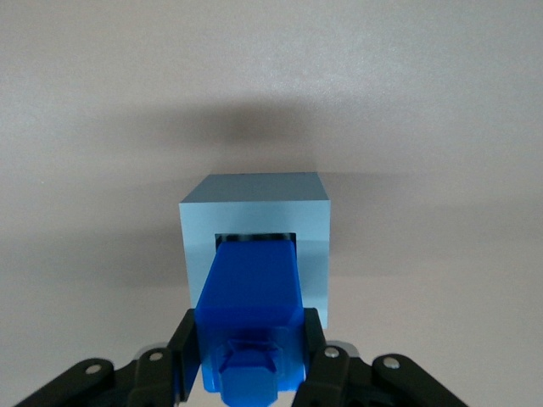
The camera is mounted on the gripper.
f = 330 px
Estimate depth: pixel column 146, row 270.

11.7 inches.

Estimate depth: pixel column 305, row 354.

5.0 inches.

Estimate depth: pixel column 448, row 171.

10.4 inches.

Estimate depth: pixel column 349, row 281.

11.6 inches.

